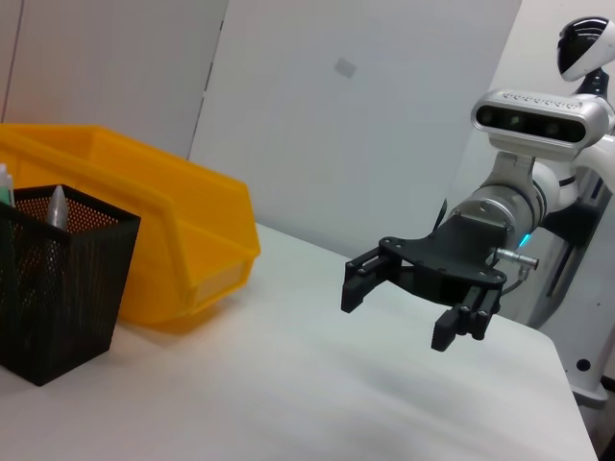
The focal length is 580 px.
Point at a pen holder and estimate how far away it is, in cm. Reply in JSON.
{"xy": [62, 278], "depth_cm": 36.2}
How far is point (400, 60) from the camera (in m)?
0.86
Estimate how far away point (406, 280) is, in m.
0.40
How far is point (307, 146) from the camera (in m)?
0.91
